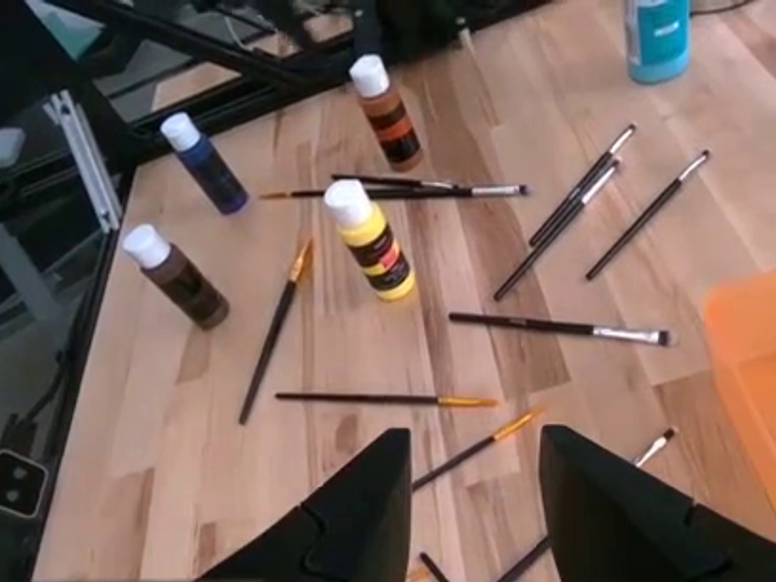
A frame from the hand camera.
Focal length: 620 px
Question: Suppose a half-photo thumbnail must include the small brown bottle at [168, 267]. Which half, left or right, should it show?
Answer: left

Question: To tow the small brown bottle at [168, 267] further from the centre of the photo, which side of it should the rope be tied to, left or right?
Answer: left

